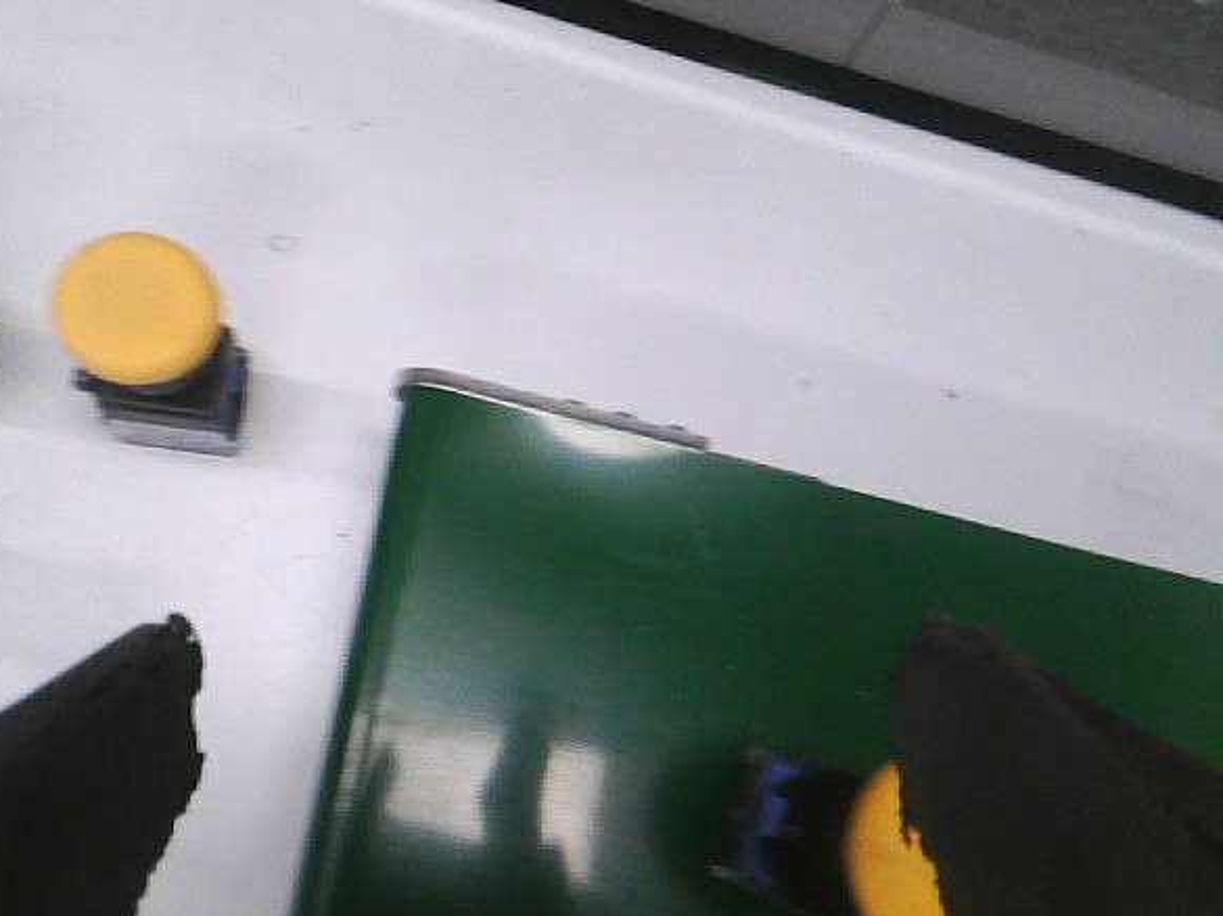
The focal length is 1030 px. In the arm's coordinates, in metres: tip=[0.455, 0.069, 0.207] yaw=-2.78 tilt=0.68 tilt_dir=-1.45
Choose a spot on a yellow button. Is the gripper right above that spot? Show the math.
Yellow button: at (132, 298)
Going straight down, the gripper lands at: (429, 761)
Error right in the picture ≈ -0.077 m
Error up in the picture ≈ 0.104 m
Picture right, in the arm's axes = (cos(yaw), sin(yaw)) = (cos(-2.78), sin(-2.78)) = (-0.935, -0.354)
Picture up, in the arm's axes = (-sin(yaw), cos(yaw)) = (0.354, -0.935)
Move = error right × picture right + error up × picture up = -0.077 × (-0.935, -0.354) + 0.104 × (0.354, -0.935) = (0.109, -0.070) m
Goal = tip + move = (0.455, 0.069) + (0.109, -0.070) = (0.564, -0.001) m
Distance to move = √(0.109² + (-0.070)²) = 0.130 m
Lined up (within 0.02 m)? 0.130 ≥ 0.02, so no
